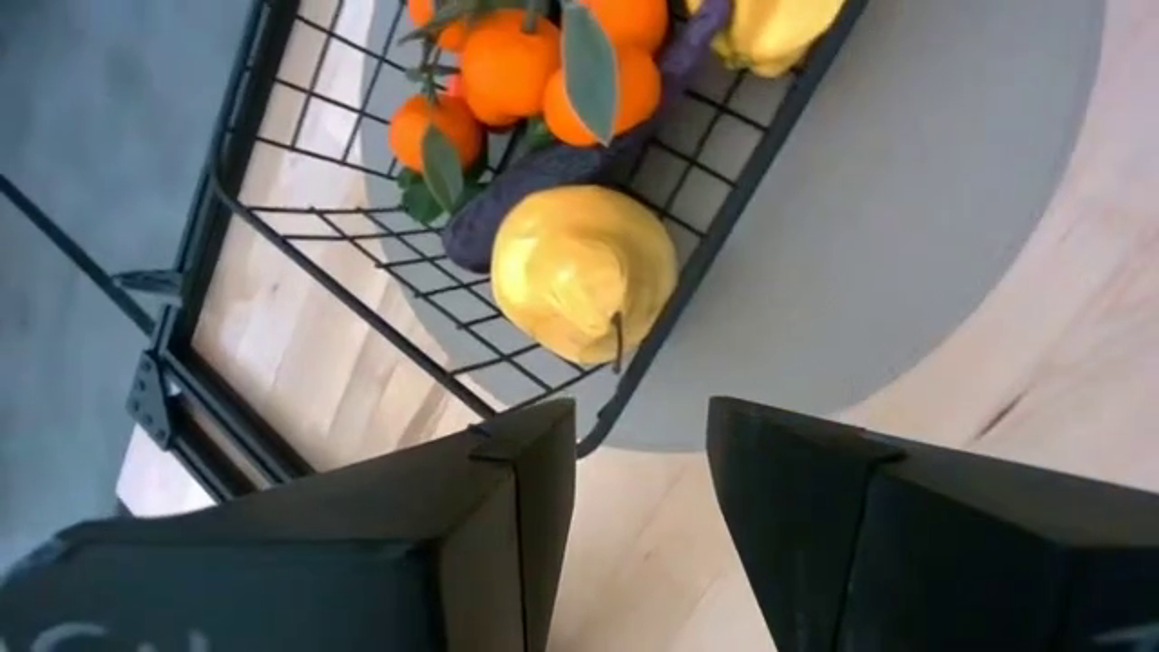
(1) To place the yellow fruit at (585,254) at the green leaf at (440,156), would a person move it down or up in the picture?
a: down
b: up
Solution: b
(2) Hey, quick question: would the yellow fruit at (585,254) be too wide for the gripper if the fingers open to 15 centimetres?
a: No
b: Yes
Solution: a
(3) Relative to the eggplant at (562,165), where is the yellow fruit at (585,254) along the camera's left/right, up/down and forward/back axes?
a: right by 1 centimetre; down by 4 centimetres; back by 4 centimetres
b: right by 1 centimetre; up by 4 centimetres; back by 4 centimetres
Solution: a
